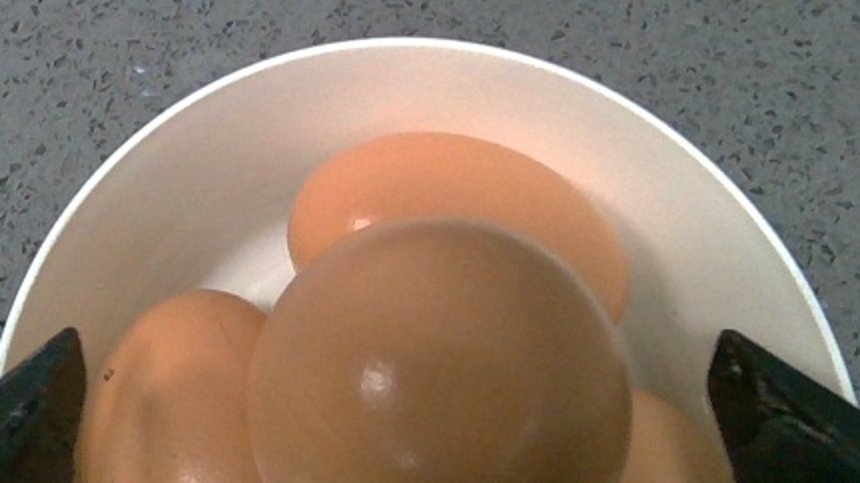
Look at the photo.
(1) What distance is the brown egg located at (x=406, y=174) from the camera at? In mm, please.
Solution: 129 millimetres
